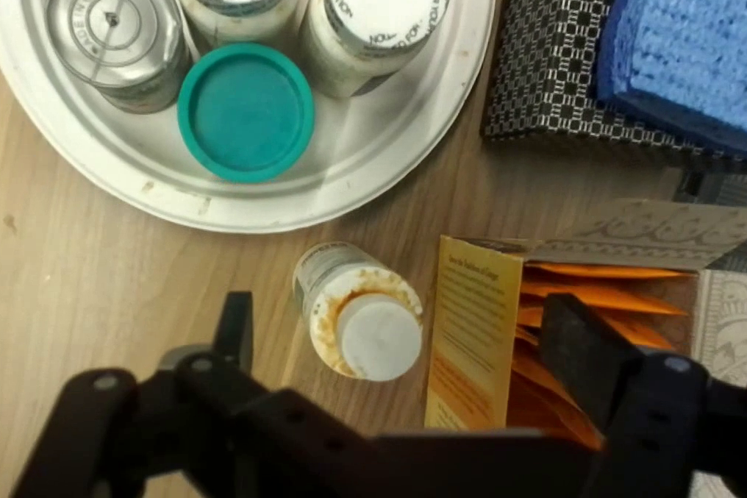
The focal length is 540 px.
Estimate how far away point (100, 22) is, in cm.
18.1
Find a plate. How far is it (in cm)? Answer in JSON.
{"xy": [281, 210], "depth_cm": 23.9}
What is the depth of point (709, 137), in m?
0.196
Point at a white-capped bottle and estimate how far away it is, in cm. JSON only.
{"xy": [358, 311], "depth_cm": 16.9}
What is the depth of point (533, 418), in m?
0.222
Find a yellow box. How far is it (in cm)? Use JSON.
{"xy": [478, 329], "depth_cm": 21.7}
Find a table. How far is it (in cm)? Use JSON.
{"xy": [66, 336], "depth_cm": 25.8}
